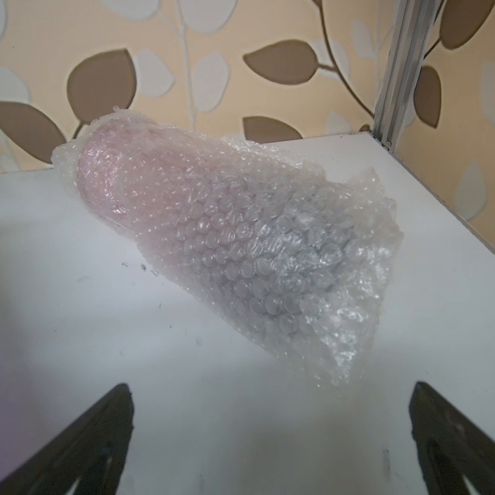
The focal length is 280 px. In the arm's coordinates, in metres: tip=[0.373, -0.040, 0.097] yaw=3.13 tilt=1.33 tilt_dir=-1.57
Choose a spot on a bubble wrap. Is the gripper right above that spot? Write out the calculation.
Bubble wrap: pixel (278, 243)
Where the gripper would land: (268, 472)
Gap right in the image ≈ 0.008 m
Gap up in the image ≈ 0.079 m
Image right, in the arm's axes = (cos(yaw), sin(yaw)) = (cos(3.13), sin(3.13)) = (-1.000, 0.012)
Image up, in the arm's axes = (-sin(yaw), cos(yaw)) = (-0.012, -1.000)
Move = gap right * image right + gap up * image up = 0.008 * (-1.000, 0.012) + 0.079 * (-0.012, -1.000) = (-0.009, -0.079) m
New position = tip + move = (0.373, -0.040) + (-0.009, -0.079) = (0.364, -0.119) m
Distance to move = sqrt((-0.009)^2 + (-0.079)^2) = 0.080 m
Lined up (within 0.02 m)? 0.080 >= 0.02, so no
